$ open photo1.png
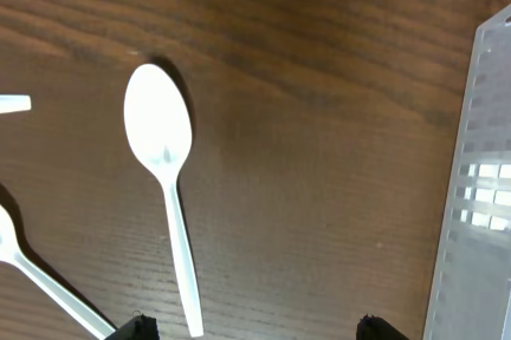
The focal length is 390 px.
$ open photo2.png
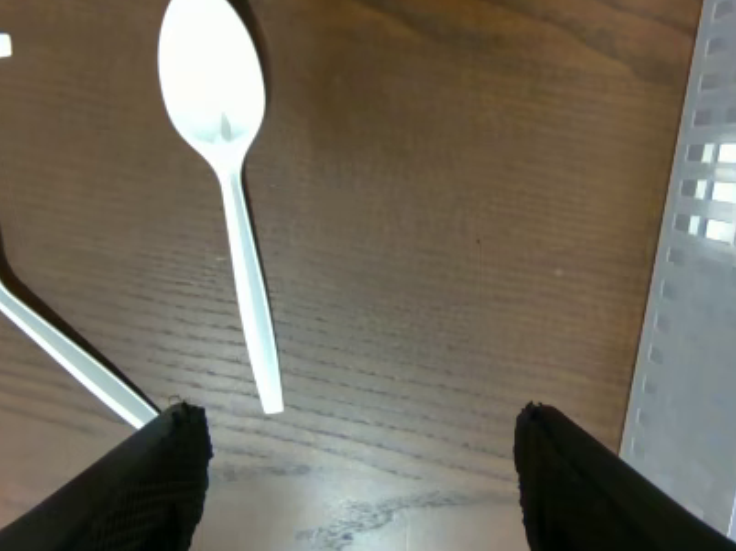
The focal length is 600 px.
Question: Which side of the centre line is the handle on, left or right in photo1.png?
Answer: left

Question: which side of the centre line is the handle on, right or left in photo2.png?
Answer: left

